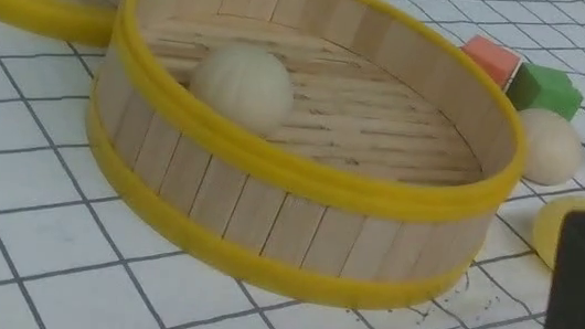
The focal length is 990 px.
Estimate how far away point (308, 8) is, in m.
0.60
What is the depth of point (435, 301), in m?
0.47
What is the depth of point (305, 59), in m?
0.58
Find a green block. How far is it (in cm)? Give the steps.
Location: (542, 89)
Edge pixels: (510, 83), (581, 98)
Size in pixels = √((581 - 510)² + (98 - 83)²) = 73 px
Physical size ≈ 4.5 cm
Depth = focal length · physical size / size in pixels = 990 · 4.5 / 73 = 61.0 cm
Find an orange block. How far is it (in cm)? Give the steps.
Location: (502, 56)
Edge pixels: (466, 42), (513, 73)
Size in pixels = √((513 - 466)² + (73 - 42)²) = 56 px
Physical size ≈ 3.9 cm
Depth = focal length · physical size / size in pixels = 990 · 3.9 / 56 = 68.9 cm
